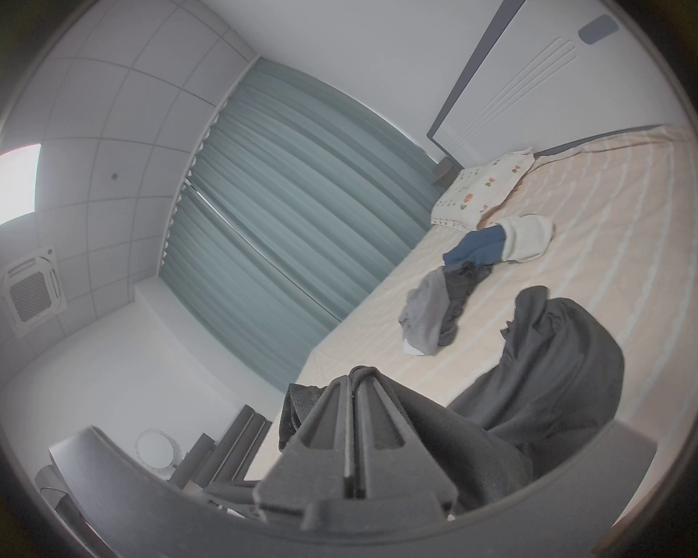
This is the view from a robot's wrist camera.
Give me the range from the camera to the spot at 245,397. (in centimetres) Roughly is fine. Just the number.

210

The spot at 224,244 — depth (centimetres)? Roughly is fine. Just the number.

188

Which has the larger depth value, the spot at 400,284 or the spot at 308,228?

spot at 308,228

Tell me if the spot at 499,263 is beyond 80 centimetres from the camera.

no

Along the viewing direction, how far away is the spot at 461,174 (centimetres)? Roughly is fine. Just the number.

100

Less than 60 centimetres between the lens and the spot at 520,263?

yes

